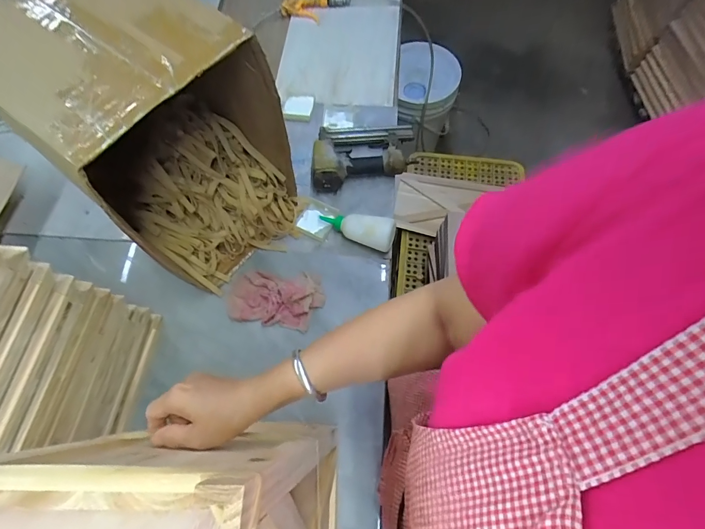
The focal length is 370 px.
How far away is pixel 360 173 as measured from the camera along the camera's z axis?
79.2 cm

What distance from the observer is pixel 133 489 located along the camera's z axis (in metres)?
0.22

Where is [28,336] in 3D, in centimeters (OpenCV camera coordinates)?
(-38.0, 8.5, 43.7)

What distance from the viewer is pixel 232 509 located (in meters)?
0.19

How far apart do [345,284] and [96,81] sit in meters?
0.47

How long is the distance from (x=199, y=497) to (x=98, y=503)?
7.3 cm

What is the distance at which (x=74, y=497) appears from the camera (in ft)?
0.71

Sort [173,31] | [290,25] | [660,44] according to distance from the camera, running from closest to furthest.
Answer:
[173,31]
[290,25]
[660,44]

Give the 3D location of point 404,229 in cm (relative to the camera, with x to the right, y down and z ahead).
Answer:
(16.5, -10.9, 116.9)

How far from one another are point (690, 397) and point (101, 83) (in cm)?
53.7

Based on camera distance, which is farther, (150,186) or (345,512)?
(150,186)

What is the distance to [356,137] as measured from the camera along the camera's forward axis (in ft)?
2.71

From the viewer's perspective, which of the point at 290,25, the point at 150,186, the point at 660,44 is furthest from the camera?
the point at 660,44

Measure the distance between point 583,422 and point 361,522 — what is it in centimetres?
51.3

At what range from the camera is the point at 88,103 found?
38.8cm

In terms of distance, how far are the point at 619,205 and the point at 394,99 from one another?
0.84 metres

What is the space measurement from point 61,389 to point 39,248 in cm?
40.8

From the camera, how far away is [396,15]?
101.2 centimetres

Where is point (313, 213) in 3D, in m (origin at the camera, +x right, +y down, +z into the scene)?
(-0.079, -0.105, 0.769)

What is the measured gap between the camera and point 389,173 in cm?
79.0

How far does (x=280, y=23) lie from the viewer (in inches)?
40.75

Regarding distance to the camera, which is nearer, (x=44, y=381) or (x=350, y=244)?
(x=44, y=381)

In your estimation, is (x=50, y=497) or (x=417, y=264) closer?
(x=50, y=497)
